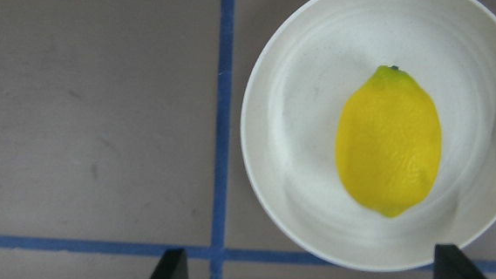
Aligning with the bowl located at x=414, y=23. Lateral correction? Vertical correction?

Right: 8.3 cm and up: 10.4 cm.

How far does the bowl lie from the point of view of this shot?

28.3 cm.

